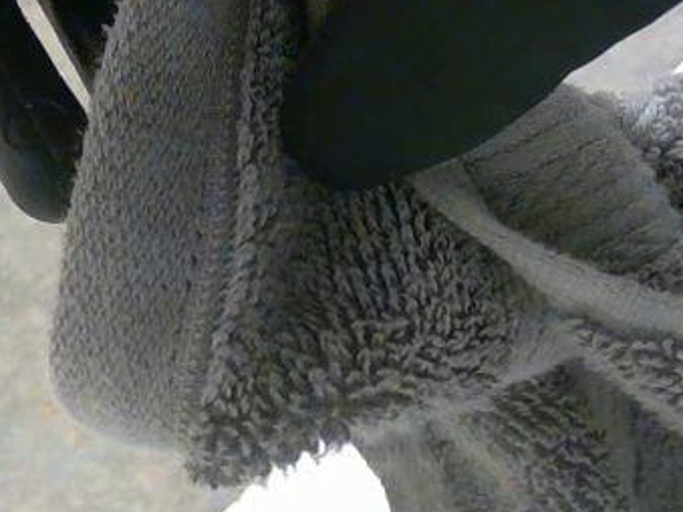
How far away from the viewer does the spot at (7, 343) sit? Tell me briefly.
24 inches.

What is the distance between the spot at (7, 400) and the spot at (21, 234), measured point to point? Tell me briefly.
I get 5 inches.

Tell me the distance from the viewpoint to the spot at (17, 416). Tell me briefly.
I'd estimate 25 inches.

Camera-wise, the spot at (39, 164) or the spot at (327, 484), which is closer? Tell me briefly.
The spot at (39, 164) is nearer the lens.

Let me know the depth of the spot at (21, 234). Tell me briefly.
Around 24 inches.

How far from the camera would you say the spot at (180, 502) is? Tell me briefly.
Roughly 26 inches from the viewpoint.

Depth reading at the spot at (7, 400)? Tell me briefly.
That's 24 inches.

